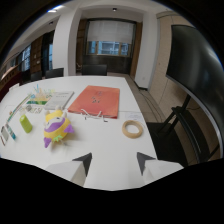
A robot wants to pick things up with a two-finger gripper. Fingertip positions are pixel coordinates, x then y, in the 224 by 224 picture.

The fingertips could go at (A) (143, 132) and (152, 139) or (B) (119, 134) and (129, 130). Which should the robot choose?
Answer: B

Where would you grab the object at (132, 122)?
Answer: [[120, 125], [127, 128]]

